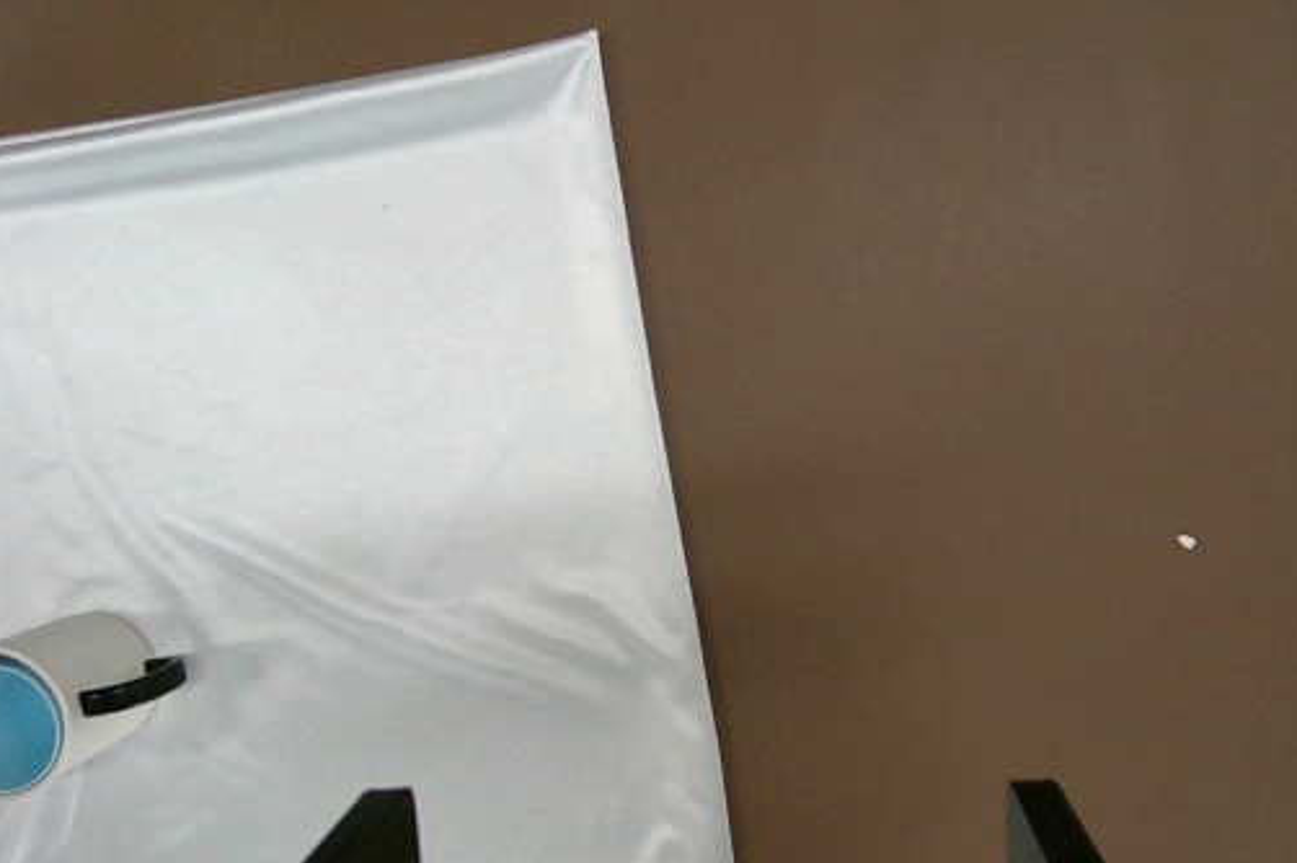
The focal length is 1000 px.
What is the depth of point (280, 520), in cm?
63.8
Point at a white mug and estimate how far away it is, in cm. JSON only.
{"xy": [47, 696], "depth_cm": 56.2}
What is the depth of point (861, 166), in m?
0.593
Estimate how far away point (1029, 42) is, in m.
0.579
